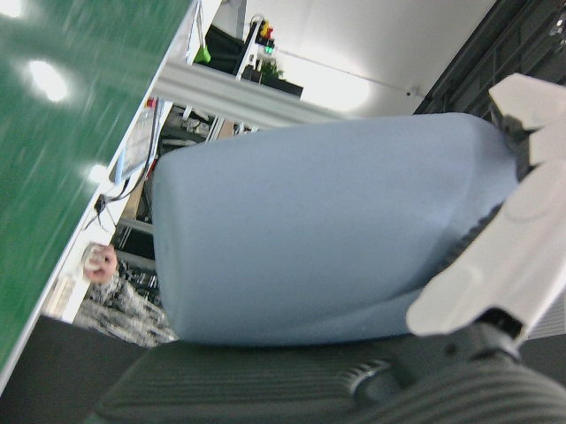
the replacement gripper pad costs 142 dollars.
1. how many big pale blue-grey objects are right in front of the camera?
just one
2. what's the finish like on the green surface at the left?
smooth and shiny, with light reflections
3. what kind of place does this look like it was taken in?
an indoor workshop or factory
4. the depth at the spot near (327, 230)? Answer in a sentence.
From where the picture was taken, the spot near (327, 230) is about 10 cm away.
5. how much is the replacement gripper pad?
the replacement gripper pad costs 142 dollars.
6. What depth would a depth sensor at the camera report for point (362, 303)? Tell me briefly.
Point (362, 303) has a depth from the camera of 10 cm.
